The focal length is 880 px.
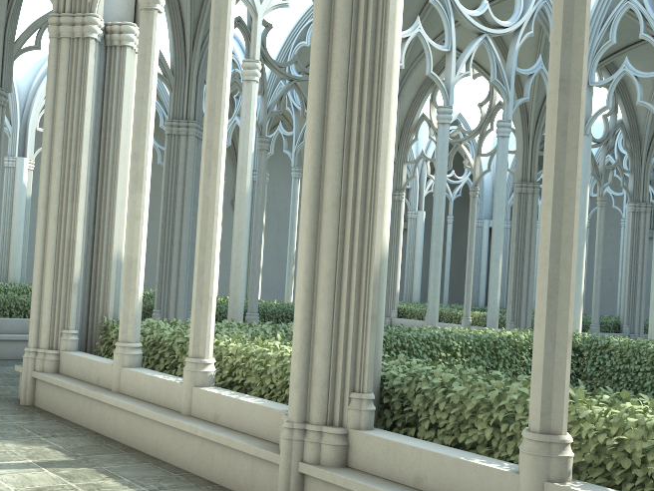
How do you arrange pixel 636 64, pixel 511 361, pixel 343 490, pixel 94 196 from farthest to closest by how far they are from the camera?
1. pixel 636 64
2. pixel 511 361
3. pixel 94 196
4. pixel 343 490

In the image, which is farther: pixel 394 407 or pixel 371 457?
pixel 394 407

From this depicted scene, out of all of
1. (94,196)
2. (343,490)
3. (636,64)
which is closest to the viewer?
(343,490)

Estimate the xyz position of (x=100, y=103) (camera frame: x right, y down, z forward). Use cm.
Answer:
(-242, -151, 936)

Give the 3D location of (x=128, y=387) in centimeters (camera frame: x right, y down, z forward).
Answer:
(-174, 125, 768)

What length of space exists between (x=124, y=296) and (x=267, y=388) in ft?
5.95

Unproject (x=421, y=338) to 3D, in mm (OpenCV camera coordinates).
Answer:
(1162, 1154, 10956)

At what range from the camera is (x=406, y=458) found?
16.2ft

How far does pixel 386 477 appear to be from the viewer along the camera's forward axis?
504 cm

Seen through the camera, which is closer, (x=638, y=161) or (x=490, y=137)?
(x=638, y=161)

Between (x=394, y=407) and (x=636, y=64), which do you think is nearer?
(x=394, y=407)

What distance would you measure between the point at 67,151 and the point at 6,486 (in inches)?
169

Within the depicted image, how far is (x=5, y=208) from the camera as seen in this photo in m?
21.7

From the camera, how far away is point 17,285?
2113cm

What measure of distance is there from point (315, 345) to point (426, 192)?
1013 inches

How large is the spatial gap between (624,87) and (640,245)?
4.14 m

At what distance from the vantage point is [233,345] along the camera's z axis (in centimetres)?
729

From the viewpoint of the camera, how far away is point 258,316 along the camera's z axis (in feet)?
55.2

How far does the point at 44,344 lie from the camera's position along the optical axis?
29.5ft

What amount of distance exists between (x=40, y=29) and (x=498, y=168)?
7447 mm

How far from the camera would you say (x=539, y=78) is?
20.3 m

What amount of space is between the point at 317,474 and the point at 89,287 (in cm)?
485

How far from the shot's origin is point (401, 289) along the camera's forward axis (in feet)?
118
